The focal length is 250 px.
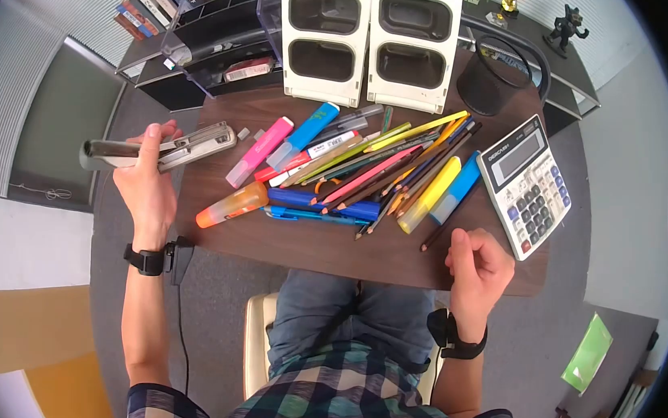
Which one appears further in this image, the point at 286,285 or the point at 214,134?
the point at 286,285

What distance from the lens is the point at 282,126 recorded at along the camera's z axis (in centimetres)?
31.6

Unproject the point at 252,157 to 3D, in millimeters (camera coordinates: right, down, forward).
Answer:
(-108, -69, 312)

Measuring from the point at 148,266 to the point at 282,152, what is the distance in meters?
0.226

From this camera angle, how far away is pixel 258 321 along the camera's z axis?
22.74 inches

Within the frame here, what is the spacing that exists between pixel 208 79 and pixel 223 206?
0.719 feet

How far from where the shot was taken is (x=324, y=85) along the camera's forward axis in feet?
0.970

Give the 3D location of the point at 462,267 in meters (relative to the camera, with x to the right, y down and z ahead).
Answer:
(0.129, 0.056, 0.219)

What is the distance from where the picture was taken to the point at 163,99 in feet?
3.444

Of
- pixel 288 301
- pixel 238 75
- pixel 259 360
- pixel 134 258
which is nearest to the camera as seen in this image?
pixel 134 258

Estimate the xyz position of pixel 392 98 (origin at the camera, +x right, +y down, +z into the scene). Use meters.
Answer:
(0.079, -0.145, 0.297)

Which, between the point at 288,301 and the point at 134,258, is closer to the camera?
the point at 134,258

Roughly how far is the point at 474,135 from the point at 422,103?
87 millimetres

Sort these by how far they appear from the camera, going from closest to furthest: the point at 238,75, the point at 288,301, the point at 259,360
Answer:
the point at 238,75
the point at 288,301
the point at 259,360

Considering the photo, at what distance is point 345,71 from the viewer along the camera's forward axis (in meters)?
0.276

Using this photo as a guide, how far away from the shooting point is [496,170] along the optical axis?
0.881ft

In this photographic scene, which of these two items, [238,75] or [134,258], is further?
[238,75]

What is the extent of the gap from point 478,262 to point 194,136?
0.383 m

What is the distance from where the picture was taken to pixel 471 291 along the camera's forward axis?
21.1 cm

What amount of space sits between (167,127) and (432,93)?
351 millimetres

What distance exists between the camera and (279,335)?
472 millimetres

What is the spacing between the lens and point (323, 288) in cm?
49.0

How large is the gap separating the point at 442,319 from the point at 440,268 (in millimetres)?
70
